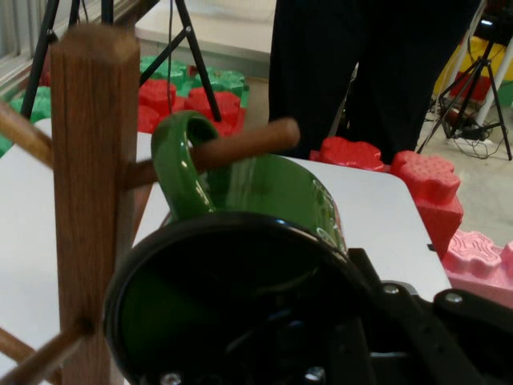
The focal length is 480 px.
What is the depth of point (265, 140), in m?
0.158
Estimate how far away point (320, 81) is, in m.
0.973
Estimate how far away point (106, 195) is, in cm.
16.9
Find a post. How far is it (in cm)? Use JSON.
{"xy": [94, 59], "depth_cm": 14.0}
